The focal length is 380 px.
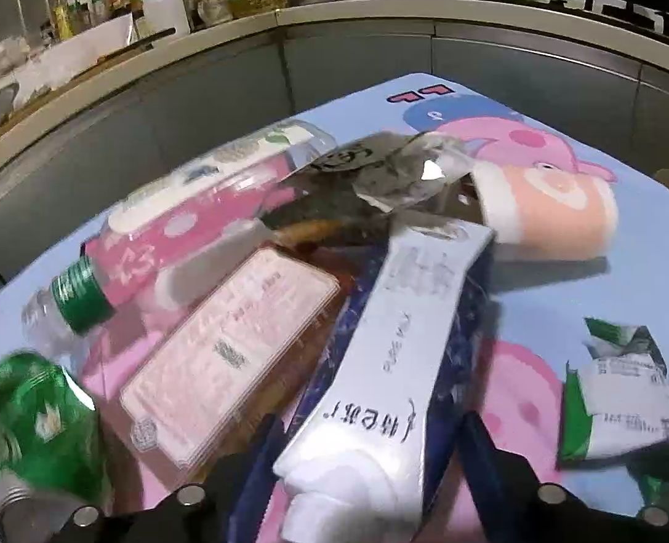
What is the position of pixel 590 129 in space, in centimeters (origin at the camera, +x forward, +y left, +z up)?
(51.1, -42.8, 26.5)

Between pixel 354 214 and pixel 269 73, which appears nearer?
pixel 354 214

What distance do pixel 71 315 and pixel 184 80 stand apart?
65.7 centimetres

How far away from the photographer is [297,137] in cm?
20.1

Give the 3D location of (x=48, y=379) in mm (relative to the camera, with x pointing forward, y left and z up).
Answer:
(134, 136, -43)

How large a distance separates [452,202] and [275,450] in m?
0.122

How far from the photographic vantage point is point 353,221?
0.511 ft

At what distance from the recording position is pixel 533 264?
0.195 m

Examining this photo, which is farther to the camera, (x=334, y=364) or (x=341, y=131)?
(x=341, y=131)

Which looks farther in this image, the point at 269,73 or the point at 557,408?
the point at 269,73

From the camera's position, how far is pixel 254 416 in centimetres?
13.8

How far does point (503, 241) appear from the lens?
0.159 meters

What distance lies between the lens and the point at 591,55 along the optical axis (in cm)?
43.3

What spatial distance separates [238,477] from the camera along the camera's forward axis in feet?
0.266

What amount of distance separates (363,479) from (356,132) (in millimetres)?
310

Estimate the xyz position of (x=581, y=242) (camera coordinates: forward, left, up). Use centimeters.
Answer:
(16.2, -12.4, 1.9)

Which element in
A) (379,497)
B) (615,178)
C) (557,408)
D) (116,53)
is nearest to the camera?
(379,497)

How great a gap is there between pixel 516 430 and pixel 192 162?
21.3 cm

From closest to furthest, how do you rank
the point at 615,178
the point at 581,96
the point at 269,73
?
the point at 615,178 < the point at 581,96 < the point at 269,73

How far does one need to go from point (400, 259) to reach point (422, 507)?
0.084 m

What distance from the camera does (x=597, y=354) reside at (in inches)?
5.85

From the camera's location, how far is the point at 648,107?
41.2 cm

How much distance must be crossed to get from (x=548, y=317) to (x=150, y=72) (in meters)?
0.734
